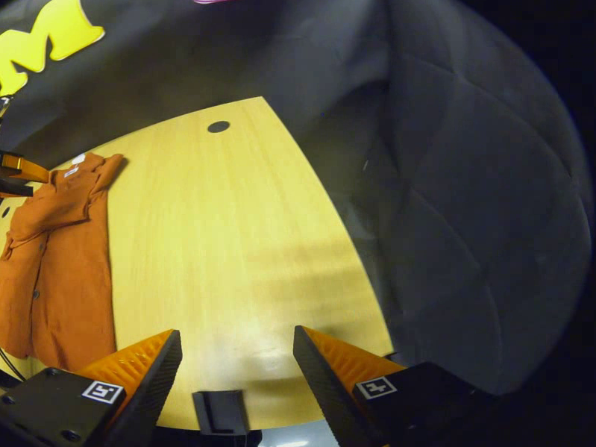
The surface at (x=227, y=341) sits 0.25 metres from the camera.
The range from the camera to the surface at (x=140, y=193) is 0.39 metres.
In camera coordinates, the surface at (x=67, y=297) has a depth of 0.23 metres.
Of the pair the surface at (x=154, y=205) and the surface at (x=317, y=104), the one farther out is the surface at (x=317, y=104).
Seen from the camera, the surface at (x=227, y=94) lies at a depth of 0.54 metres.
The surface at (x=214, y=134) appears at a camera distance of 0.50 metres.
